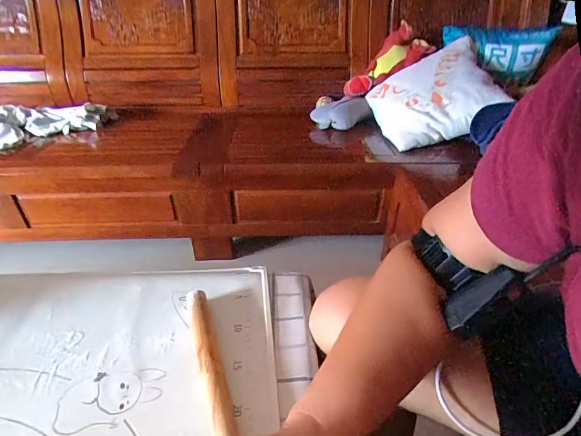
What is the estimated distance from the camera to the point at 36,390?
0.384 meters

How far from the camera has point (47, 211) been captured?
112.8cm

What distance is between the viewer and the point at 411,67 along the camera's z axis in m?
1.258

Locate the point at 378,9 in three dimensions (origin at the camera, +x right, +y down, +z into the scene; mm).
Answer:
(332, -789, 1405)

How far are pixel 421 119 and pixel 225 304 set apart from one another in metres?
0.926

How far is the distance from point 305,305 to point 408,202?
2.531 feet

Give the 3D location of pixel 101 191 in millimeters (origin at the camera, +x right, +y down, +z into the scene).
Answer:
(-551, -78, 1086)

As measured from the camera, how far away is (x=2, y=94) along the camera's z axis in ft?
4.934

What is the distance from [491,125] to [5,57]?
184.3cm

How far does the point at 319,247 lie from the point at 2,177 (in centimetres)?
96.8

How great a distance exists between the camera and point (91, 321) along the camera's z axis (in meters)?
0.450

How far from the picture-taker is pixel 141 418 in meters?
0.359

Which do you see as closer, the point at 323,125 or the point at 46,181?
the point at 46,181

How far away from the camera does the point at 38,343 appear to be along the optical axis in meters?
0.428

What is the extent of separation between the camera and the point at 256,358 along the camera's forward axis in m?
0.414

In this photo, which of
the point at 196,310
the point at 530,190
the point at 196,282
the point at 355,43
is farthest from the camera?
the point at 355,43

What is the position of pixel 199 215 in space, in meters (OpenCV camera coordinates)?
(-0.281, -0.009, 1.147)

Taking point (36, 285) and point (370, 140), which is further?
point (370, 140)

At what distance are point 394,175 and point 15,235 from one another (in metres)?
1.192

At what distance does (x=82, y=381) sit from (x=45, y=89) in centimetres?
150.5

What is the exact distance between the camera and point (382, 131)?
118.4cm

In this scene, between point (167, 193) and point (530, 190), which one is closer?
point (530, 190)

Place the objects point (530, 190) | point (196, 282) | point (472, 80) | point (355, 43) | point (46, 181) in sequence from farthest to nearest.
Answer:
point (355, 43)
point (472, 80)
point (46, 181)
point (196, 282)
point (530, 190)
